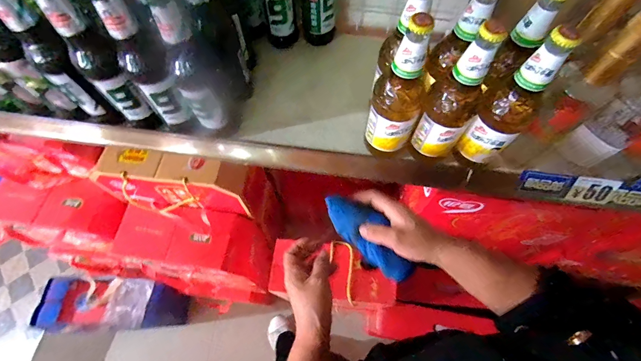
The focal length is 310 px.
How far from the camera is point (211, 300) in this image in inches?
48.41

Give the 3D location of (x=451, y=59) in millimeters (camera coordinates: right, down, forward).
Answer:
(182, -168, 424)

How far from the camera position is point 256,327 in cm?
125.0

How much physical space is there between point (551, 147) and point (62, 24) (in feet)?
2.31

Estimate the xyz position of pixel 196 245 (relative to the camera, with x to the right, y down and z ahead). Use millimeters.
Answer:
(-291, 152, 722)

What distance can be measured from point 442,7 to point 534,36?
10.75 inches

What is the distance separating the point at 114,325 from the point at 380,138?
106.8cm

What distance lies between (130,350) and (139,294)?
0.37 metres

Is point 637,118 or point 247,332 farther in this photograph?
point 247,332

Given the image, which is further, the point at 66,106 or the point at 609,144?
the point at 66,106

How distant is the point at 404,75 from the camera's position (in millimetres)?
374

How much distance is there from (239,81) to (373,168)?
0.905ft

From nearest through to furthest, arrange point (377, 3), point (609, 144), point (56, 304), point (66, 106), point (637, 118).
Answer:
1. point (637, 118)
2. point (609, 144)
3. point (66, 106)
4. point (377, 3)
5. point (56, 304)

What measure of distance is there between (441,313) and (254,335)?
0.78m

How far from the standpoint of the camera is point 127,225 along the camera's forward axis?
0.73m

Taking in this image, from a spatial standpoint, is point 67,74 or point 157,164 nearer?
point 67,74

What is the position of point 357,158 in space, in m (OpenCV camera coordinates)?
(0.066, -0.039, 0.539)

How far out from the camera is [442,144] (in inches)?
17.90

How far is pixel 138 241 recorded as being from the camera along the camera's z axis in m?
0.72

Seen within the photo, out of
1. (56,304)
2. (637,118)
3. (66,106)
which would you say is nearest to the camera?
(637,118)

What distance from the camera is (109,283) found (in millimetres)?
1070

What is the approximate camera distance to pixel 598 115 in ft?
1.37

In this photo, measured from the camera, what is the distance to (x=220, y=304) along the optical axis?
122.1 cm
